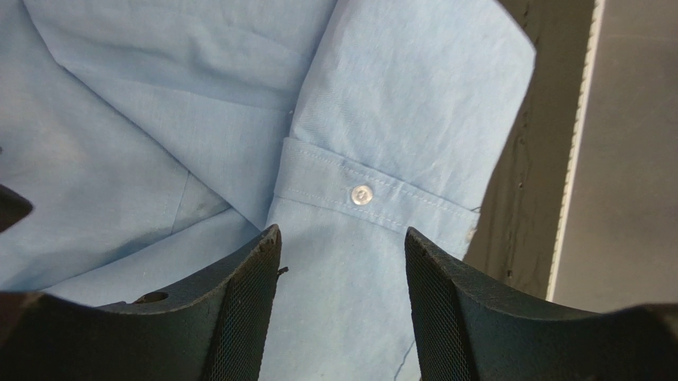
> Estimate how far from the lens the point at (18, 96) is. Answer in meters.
0.156 meters
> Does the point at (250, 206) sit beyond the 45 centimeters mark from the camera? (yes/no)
no
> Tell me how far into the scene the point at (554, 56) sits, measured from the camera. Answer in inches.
10.2 inches
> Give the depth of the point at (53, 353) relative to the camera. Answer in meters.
0.037 meters
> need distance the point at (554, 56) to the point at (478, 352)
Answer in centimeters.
27.1 centimeters
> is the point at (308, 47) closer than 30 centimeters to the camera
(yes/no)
yes
